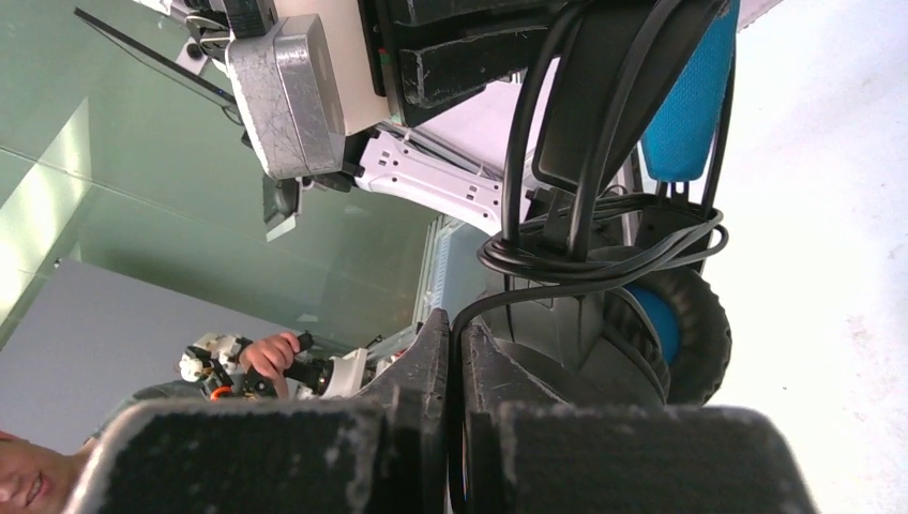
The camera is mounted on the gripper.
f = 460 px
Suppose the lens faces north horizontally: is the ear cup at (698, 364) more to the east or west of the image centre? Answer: East.
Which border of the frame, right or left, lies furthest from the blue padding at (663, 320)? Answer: Left.
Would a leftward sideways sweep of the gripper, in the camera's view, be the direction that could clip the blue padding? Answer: No.
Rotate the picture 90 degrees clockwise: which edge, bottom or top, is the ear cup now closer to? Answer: Bottom.
